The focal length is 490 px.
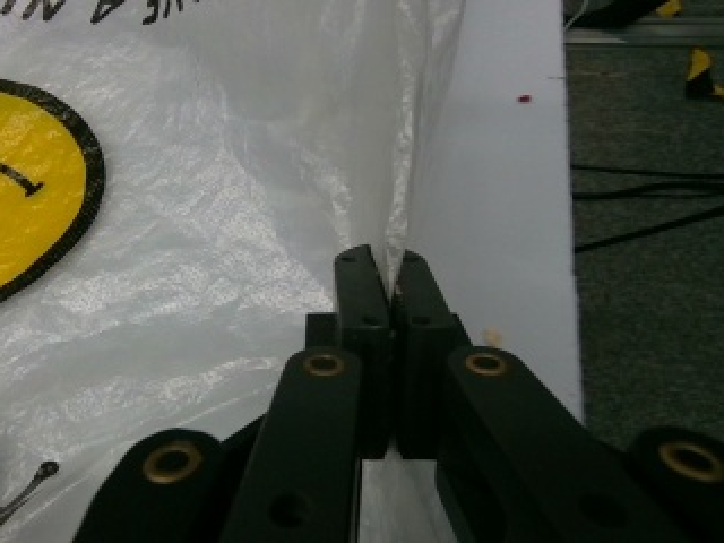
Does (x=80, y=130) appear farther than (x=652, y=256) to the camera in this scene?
No

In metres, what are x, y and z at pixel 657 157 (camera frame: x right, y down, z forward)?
(0.652, -0.254, 1.129)

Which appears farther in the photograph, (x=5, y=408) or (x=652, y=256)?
(x=652, y=256)

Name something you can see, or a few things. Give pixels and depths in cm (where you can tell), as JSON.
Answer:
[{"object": "bag", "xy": [191, 227], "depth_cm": 13.9}, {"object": "film", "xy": [392, 265]}]

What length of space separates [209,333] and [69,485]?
43 mm

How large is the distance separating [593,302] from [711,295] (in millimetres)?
215

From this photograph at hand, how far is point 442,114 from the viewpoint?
0.158 metres

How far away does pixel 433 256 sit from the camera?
0.447 ft

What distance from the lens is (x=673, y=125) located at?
3.848 ft

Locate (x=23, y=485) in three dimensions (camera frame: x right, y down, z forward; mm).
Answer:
(-78, 49, 107)

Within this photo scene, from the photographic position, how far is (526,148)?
14.9cm

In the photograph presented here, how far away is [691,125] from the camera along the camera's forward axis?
1.170m

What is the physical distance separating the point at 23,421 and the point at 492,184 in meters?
0.143

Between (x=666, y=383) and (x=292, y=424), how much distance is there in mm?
1007

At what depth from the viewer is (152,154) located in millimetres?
155

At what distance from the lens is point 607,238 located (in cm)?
103.4

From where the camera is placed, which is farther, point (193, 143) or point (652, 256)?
point (652, 256)

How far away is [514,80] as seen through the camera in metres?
0.163
